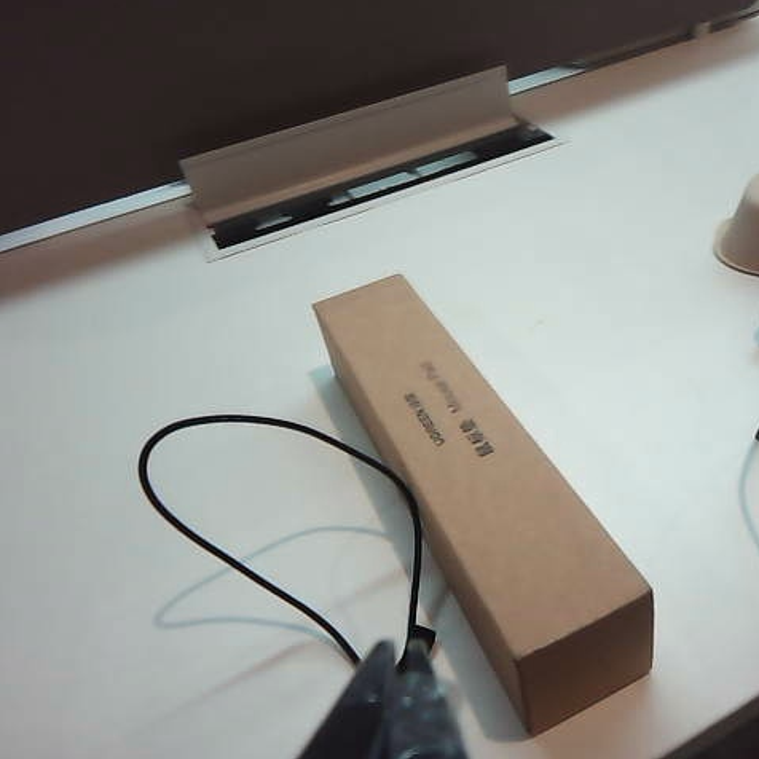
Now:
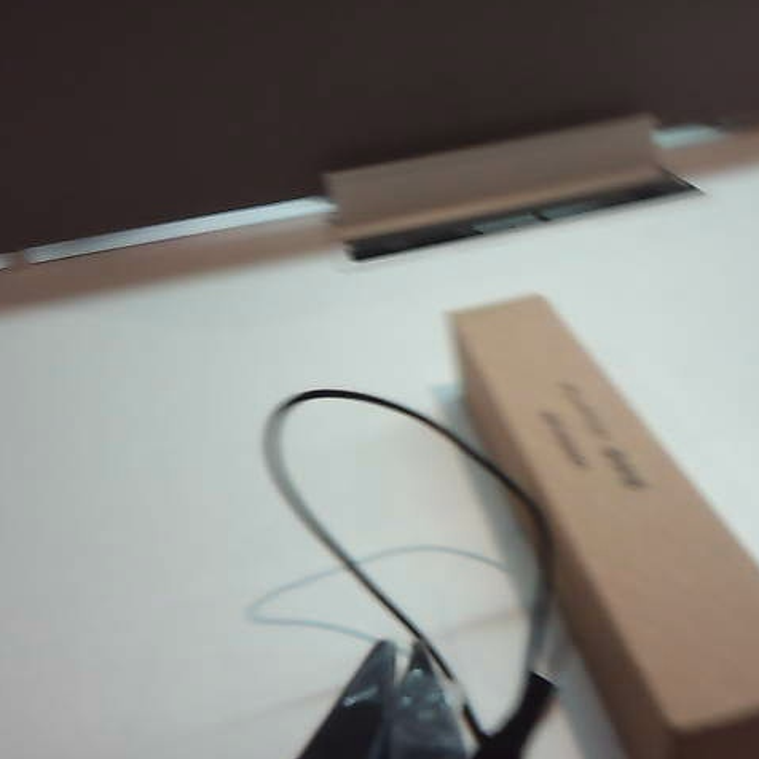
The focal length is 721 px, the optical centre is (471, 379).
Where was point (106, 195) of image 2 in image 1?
out of view
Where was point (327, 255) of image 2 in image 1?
[193, 243]
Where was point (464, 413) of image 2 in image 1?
[341, 394]
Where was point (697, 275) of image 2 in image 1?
[552, 226]
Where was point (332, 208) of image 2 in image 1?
[192, 191]
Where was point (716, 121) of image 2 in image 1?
[565, 62]
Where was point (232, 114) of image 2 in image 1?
[69, 109]
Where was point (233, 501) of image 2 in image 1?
[128, 512]
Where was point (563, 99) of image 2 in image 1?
[411, 57]
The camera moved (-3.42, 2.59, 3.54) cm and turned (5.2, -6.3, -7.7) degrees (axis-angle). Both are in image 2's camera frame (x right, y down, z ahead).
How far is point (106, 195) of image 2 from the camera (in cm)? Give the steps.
In image 1: out of view, so can't triangulate
Depth ≈ 73.5 cm
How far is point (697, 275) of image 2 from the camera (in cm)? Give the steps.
In image 1: (552, 226)
Lens distortion: small
With the camera's turn undone = (552, 226) rotated by (-5.2, 6.3, 7.7) degrees = (647, 308)
Shift in x = 647 − 697 = -50 px
Pixels from centre = 647 − 471 = 176 px
Depth = (focal length × move right − pixels from centre × move ahead) ÷ shift = (721 × (-3.42) − 176 × 3.54) ÷ (-50) = (-2465.82 − 623.04) ÷ (-50) = -3088.86 ÷ (-50) = 61.8 cm
